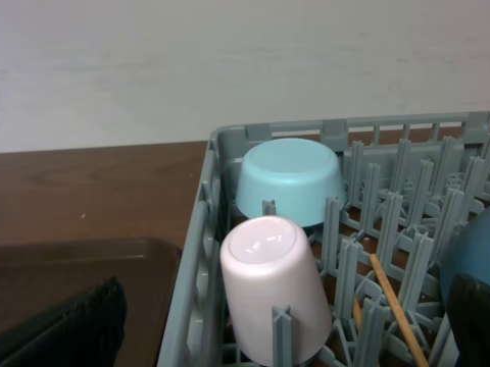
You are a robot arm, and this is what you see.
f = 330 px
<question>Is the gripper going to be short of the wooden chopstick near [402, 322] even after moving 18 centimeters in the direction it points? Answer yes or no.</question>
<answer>No.</answer>
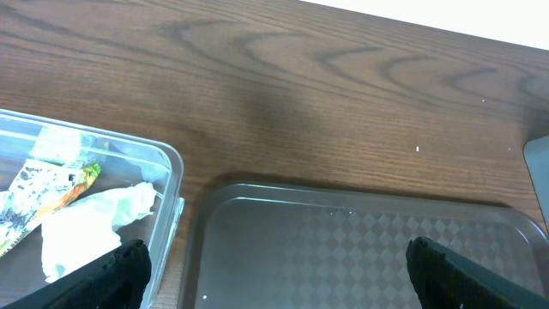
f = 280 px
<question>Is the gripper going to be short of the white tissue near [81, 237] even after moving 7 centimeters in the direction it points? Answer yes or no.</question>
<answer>Yes.</answer>
